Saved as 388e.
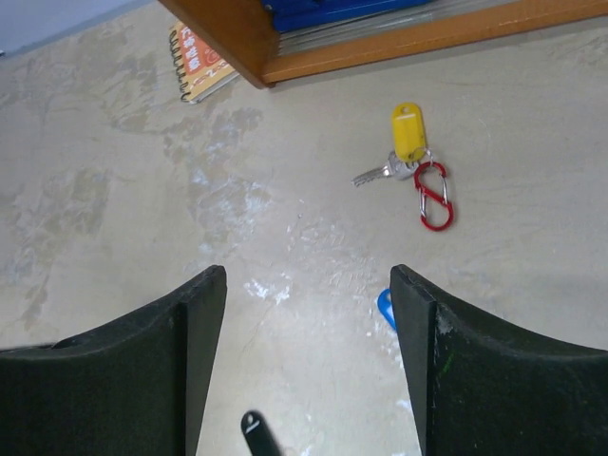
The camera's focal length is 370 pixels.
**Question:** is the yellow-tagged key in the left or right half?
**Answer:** right

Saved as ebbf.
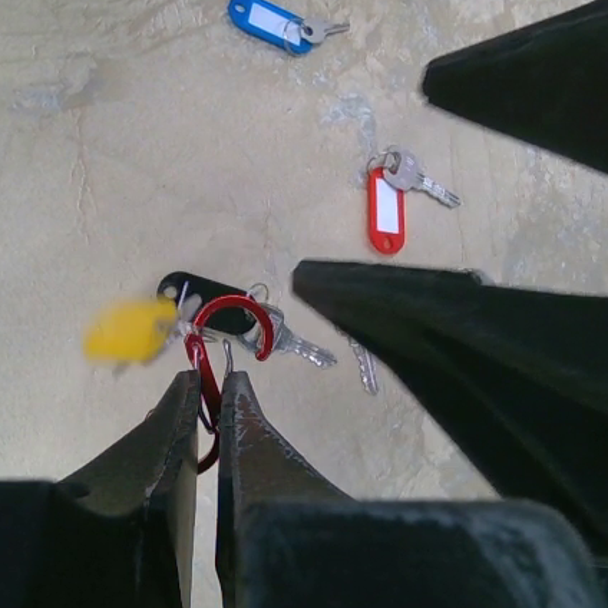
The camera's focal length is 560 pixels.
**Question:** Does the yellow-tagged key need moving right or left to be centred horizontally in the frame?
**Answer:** right

